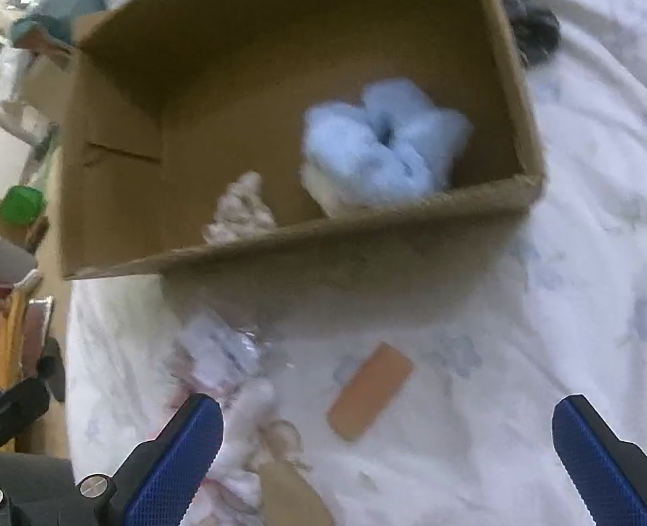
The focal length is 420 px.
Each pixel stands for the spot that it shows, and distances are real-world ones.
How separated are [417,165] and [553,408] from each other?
0.132 m

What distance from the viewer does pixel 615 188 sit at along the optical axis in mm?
186

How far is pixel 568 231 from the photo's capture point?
7.59 inches

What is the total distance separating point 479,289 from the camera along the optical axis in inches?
8.08

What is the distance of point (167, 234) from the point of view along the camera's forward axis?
32.7cm

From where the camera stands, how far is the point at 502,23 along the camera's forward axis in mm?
123

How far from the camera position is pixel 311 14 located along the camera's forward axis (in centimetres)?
27.2

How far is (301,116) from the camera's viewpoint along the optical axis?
27.2 centimetres

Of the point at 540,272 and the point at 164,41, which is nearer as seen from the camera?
the point at 540,272

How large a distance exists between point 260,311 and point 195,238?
9.2cm

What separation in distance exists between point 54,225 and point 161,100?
1.698 m

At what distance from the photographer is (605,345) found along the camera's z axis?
6.35 inches

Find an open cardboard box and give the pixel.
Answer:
[286, 241]

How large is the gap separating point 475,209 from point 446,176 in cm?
2.5

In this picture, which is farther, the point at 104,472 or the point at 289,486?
the point at 104,472

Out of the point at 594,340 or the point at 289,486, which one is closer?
the point at 594,340

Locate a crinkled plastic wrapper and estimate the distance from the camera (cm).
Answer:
[222, 349], 23.9 cm

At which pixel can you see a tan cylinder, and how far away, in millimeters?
(370, 389), 211 millimeters

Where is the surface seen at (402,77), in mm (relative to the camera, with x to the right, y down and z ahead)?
(47, -118, 240)

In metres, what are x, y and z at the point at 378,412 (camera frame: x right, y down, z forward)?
(0.027, 0.078, 0.204)
